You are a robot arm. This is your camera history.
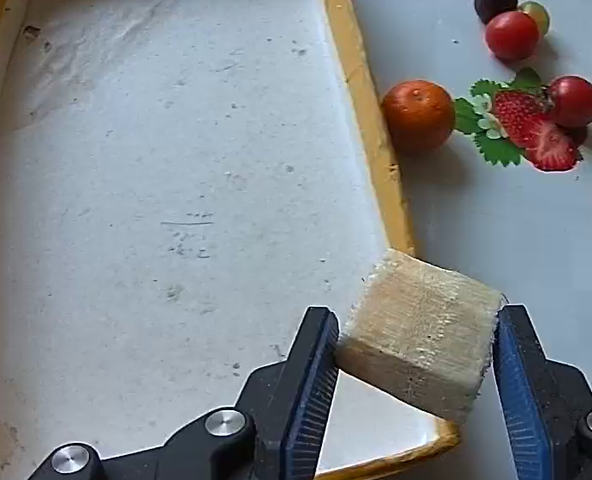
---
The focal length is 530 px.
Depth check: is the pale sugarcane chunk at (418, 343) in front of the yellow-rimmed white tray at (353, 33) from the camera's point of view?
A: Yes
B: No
A: Yes
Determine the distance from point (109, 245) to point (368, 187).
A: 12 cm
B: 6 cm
A: 12 cm
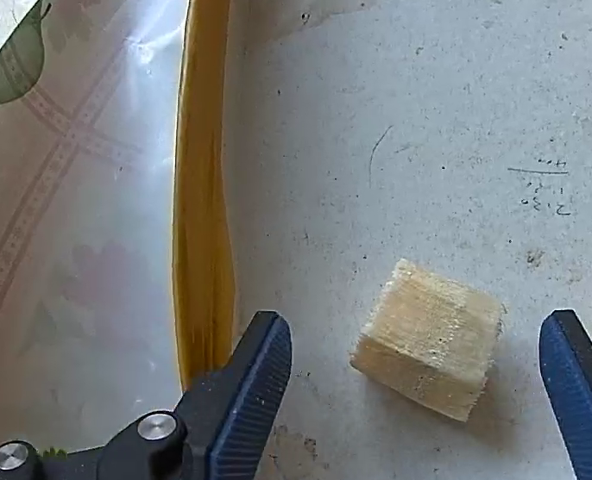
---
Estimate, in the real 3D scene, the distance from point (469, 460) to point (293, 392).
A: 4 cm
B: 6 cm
B: 6 cm
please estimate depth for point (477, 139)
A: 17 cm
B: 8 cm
A: 17 cm
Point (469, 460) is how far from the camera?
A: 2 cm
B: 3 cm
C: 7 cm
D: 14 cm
D: 14 cm
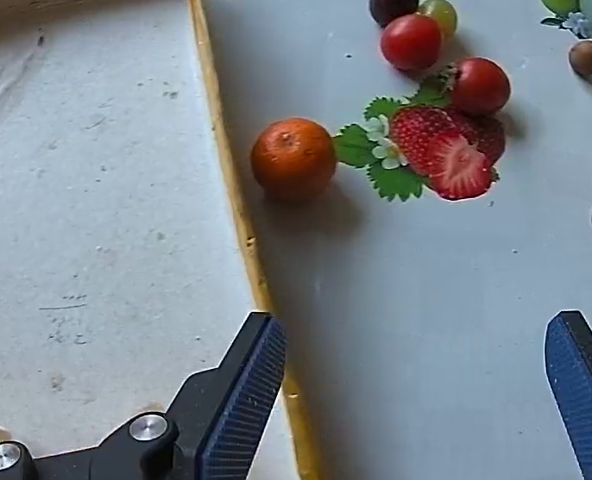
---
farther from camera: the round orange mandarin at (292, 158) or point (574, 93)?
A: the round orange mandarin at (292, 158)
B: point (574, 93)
B: point (574, 93)
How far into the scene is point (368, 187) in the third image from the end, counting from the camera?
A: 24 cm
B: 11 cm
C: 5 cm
A: 24 cm
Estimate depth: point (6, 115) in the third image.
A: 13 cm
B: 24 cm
B: 24 cm
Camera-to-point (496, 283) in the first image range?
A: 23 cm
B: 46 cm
A: 23 cm
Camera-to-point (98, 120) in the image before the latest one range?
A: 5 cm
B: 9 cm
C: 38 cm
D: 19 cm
D: 19 cm
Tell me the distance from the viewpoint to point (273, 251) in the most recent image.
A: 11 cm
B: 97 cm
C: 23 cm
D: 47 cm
C: 23 cm
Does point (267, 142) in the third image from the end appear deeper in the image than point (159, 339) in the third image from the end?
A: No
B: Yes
B: Yes
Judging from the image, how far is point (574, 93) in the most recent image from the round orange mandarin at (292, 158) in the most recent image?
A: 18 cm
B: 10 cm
A: 18 cm
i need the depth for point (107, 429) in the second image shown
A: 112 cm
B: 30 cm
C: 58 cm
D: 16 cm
D: 16 cm
